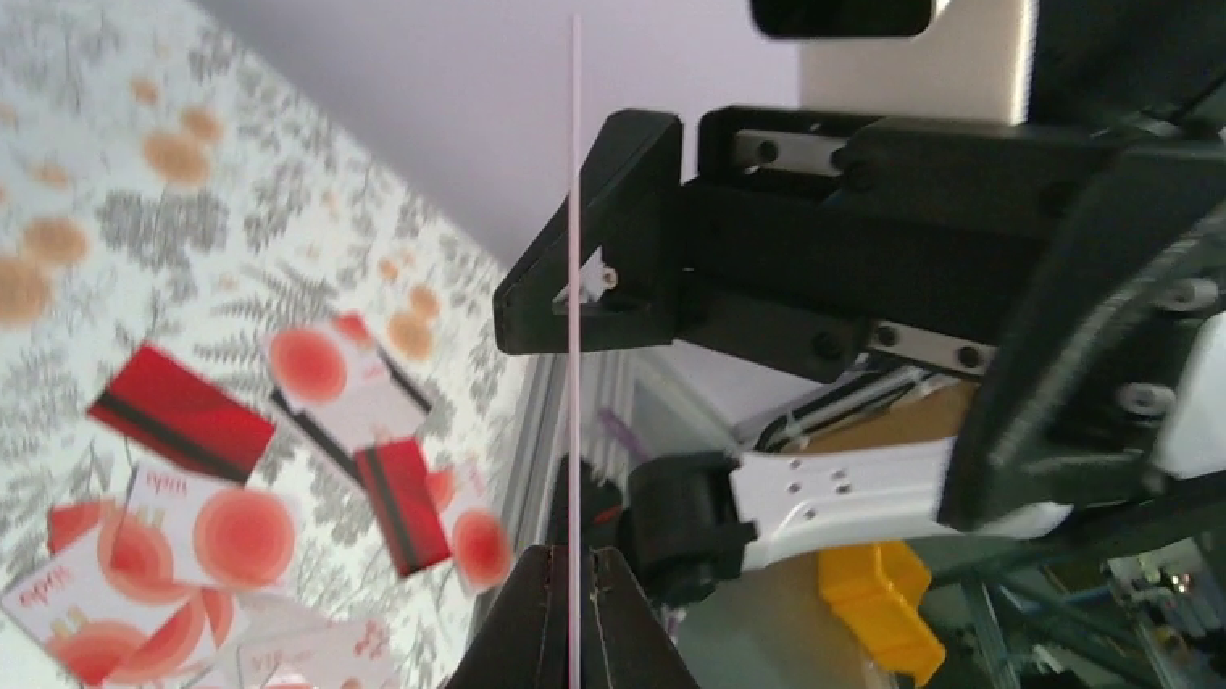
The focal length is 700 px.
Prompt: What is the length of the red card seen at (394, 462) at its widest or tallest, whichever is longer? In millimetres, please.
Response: It's 82 millimetres long.

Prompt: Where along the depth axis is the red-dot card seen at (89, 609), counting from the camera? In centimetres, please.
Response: Depth: 30.1 centimetres.

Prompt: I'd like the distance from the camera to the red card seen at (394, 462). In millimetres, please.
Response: Roughly 461 millimetres.

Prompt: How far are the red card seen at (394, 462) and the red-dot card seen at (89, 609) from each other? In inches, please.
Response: Roughly 7.5 inches.

